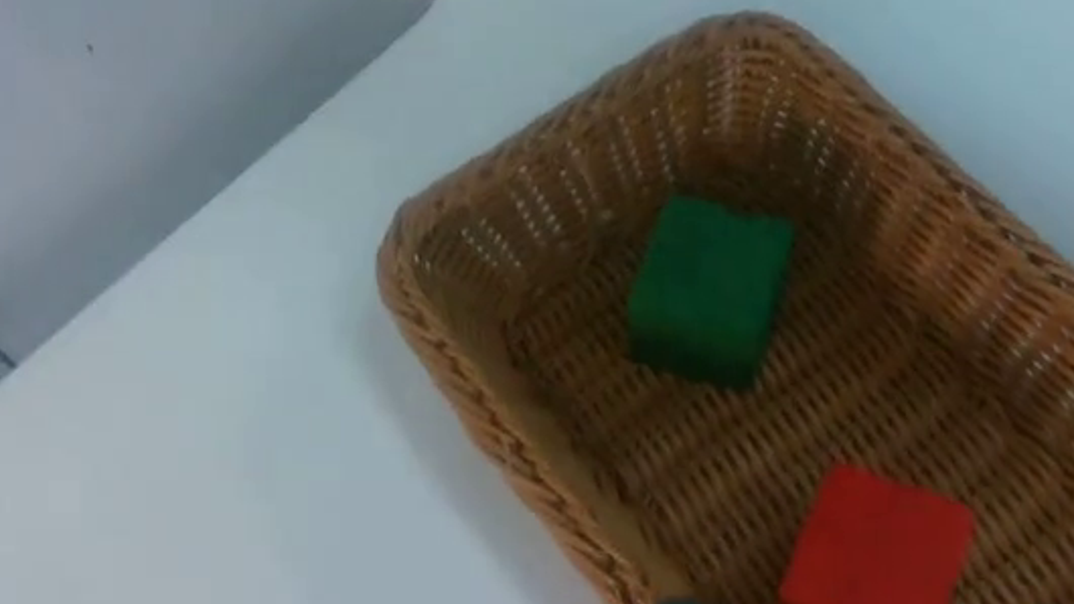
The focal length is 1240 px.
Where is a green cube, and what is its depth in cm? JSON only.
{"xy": [710, 288], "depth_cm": 43.8}
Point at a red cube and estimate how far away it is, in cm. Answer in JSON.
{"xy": [874, 562], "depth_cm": 39.0}
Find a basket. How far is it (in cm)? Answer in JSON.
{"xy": [491, 382], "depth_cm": 43.3}
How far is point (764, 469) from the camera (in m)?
0.462
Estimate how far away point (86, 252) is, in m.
0.556
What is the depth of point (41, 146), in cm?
50.6
